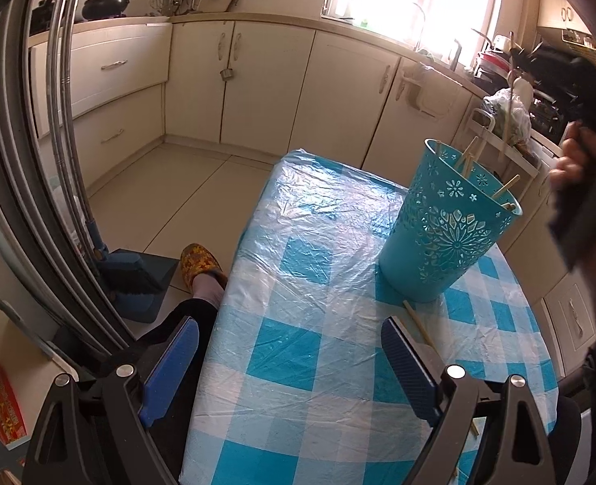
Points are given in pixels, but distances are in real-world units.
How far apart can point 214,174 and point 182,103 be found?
0.460 meters

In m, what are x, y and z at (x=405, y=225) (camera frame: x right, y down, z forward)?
(0.113, -0.018, 0.248)

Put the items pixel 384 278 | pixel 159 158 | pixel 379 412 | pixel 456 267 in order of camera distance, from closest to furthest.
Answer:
pixel 379 412
pixel 456 267
pixel 384 278
pixel 159 158

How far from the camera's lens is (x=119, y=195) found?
89.2 centimetres

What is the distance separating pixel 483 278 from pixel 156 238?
0.941 m

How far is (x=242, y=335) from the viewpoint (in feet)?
0.645

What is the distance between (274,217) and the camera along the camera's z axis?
31.6cm

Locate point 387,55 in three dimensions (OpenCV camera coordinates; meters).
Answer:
(0.381, -0.785, 0.780)

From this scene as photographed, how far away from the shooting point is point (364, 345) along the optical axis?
218mm

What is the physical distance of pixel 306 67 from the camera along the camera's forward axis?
891mm

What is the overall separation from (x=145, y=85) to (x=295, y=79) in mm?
708

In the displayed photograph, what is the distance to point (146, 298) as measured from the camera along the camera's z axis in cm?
53.4

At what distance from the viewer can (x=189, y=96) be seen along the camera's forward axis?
1.040 metres

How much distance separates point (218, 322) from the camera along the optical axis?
7.86 inches

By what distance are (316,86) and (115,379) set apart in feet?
3.804

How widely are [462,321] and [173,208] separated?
98.8cm

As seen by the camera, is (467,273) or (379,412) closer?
(379,412)

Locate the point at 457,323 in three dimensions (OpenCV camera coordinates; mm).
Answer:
(205, 102, 261)

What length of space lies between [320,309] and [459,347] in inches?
7.19

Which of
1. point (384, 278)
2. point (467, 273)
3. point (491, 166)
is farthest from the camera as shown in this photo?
point (491, 166)

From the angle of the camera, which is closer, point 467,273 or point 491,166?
point 467,273

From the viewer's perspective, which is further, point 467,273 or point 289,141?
point 289,141

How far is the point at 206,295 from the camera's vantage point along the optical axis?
0.560 m
